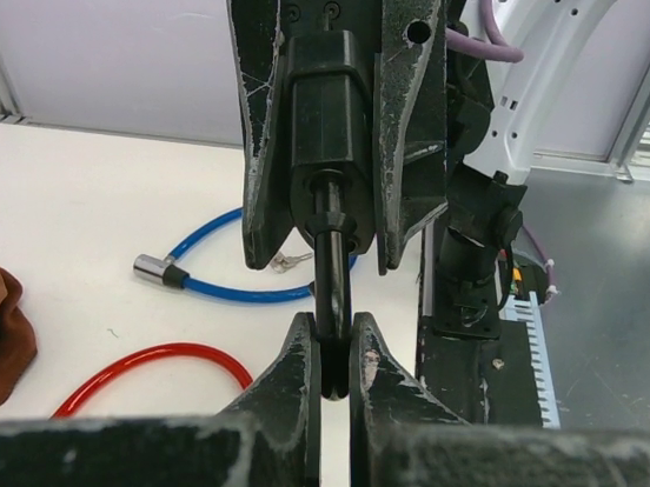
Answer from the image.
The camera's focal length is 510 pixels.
Q1. Give the 3D distance separating pixel <598, 409> and pixel <106, 251>. Give it in cm.
A1. About 55.9 cm.

Q2. So how far away from us is pixel <106, 251> in this picture in cm?
A2. About 61.6 cm.

Q3. Guess how far pixel <260, 345> is from the lens. Give it in cm.
A3. About 51.4 cm.

Q4. distance from pixel <233, 352> to pixel <430, 71> in cm?
A4. About 39.3 cm.

Q5. Pixel <430, 71> is how far from the camera in cm?
A5. About 17.4 cm.

Q6. Camera-wise, pixel <233, 352> or pixel <163, 249>, which is closer?
A6. Pixel <233, 352>.

Q7. Pixel <260, 345> from pixel <163, 249>, distance in cm?
A7. About 19.0 cm.

Q8. Depth ordering question: pixel <598, 409> in front of pixel <266, 1> relative to the camera?
A8. No.

